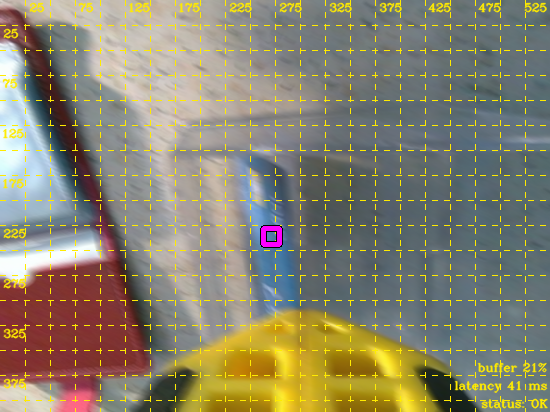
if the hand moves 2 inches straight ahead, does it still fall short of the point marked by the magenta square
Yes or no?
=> No.
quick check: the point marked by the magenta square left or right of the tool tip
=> Left.
